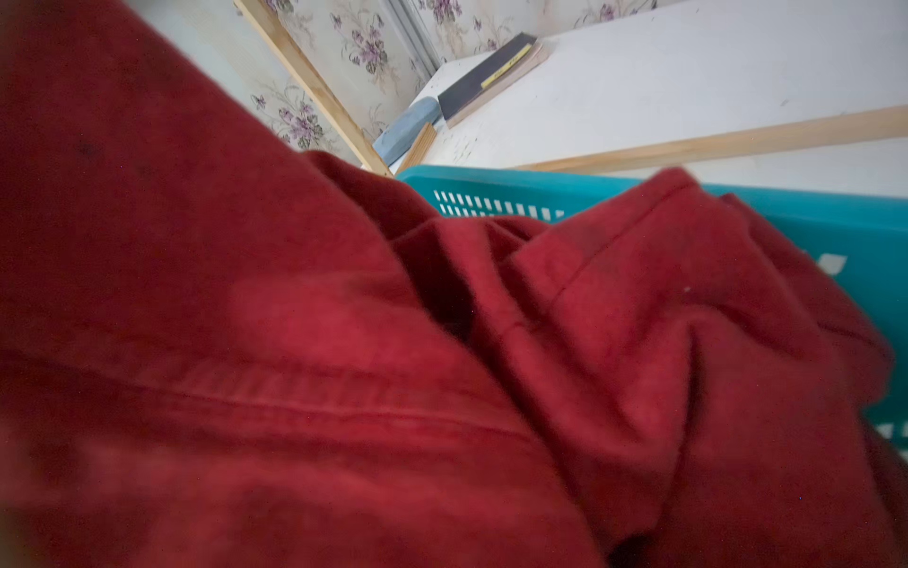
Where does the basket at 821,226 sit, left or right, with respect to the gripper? Right
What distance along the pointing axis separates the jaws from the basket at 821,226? 51 millimetres
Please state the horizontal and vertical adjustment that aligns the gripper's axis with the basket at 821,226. 132 millimetres right / 53 millimetres up
